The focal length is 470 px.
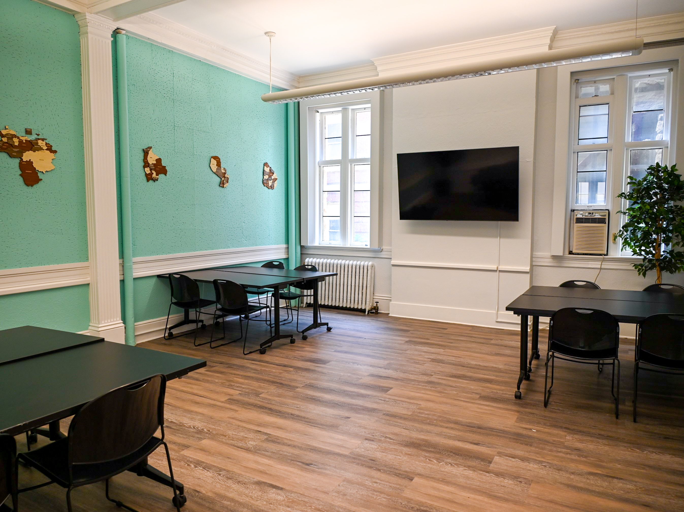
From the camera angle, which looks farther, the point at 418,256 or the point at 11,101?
the point at 418,256

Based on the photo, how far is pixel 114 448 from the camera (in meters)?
1.96

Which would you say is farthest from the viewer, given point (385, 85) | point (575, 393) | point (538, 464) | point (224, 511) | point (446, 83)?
point (446, 83)

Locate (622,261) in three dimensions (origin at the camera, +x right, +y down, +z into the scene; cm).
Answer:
(339, 6, 567)

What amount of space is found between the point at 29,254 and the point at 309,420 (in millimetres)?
3000

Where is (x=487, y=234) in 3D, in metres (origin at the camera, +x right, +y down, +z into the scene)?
(1.94, -0.29, 6.26)

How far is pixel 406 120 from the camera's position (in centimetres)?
667

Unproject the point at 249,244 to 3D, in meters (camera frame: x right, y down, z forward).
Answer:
(-1.37, -0.17, 6.96)

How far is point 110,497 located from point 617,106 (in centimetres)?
640

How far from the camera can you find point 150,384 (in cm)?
203

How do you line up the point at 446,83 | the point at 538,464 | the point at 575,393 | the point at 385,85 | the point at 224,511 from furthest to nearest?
the point at 446,83 → the point at 385,85 → the point at 575,393 → the point at 538,464 → the point at 224,511

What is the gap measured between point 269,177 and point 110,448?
5684 millimetres

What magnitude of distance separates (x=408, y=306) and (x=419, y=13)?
3822mm

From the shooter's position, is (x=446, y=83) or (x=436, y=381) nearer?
(x=436, y=381)

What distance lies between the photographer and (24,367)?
2.30 metres

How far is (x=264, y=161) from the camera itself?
23.4 ft

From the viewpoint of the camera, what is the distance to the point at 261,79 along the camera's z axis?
696 centimetres

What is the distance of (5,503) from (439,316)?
5304 mm

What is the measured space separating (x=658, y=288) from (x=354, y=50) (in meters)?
4.66

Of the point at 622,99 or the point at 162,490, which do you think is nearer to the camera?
the point at 162,490

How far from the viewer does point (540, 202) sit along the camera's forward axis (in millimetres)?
6066

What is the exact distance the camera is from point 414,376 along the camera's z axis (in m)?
4.39

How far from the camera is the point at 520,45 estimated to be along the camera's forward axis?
584 centimetres
